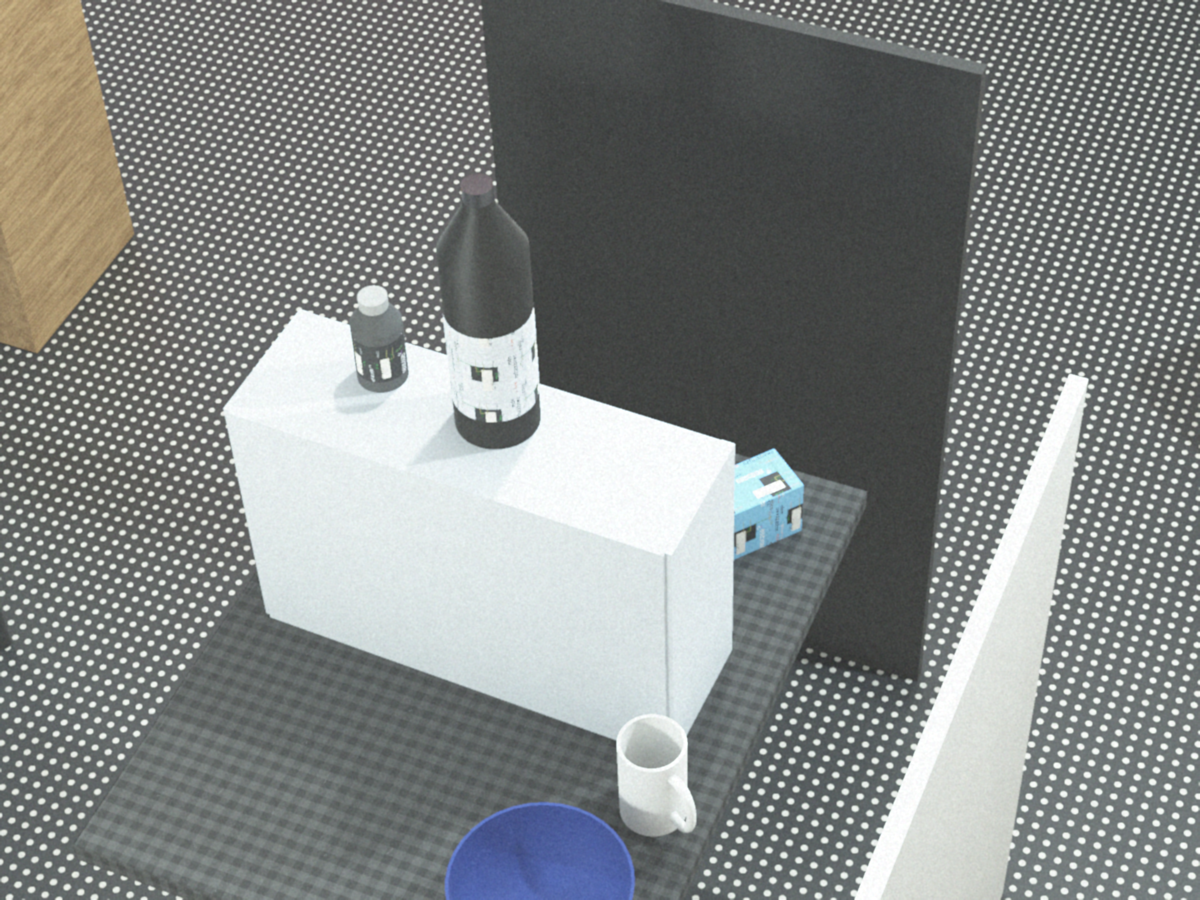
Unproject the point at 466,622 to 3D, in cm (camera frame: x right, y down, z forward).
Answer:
(-14.0, 18.1, 254.4)

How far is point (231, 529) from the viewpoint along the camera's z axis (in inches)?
148.84

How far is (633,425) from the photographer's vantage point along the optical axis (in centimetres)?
243.5

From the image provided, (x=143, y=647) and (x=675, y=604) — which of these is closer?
(x=675, y=604)

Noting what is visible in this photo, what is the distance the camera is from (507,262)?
2.250 m

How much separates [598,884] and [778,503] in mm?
510

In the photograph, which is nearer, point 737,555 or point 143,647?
point 737,555

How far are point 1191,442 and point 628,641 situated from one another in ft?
5.527

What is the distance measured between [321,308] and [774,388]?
115.3cm

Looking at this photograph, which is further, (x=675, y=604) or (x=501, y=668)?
(x=501, y=668)

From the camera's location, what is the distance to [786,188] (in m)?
2.958

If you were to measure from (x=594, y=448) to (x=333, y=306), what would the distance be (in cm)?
177.7

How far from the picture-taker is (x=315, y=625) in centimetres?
267.8

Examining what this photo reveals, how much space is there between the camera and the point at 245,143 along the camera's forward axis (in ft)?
14.498

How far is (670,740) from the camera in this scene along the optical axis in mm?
2473

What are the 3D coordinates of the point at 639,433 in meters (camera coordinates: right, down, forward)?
(0.040, -0.017, 2.427)

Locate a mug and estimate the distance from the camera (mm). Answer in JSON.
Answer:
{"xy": [654, 776], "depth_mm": 2415}

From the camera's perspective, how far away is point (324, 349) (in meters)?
2.523
